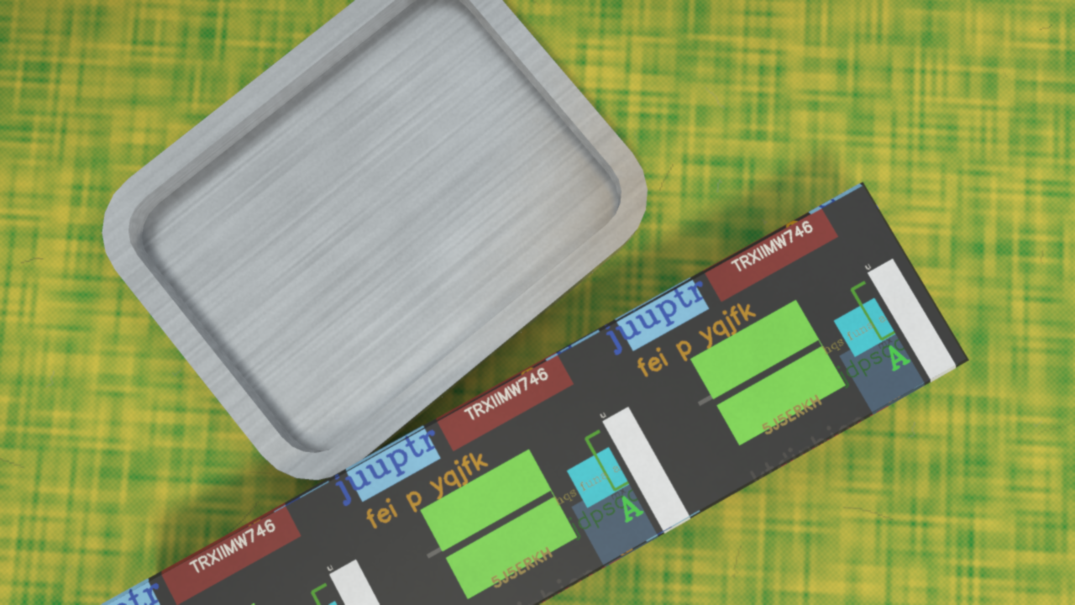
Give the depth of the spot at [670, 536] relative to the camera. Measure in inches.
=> 9.8
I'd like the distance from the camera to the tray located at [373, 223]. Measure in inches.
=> 10.0
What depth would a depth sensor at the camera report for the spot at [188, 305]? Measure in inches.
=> 9.9
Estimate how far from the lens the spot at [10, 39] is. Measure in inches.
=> 10.3
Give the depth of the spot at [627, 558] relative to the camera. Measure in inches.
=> 9.8
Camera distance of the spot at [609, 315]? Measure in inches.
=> 10.0
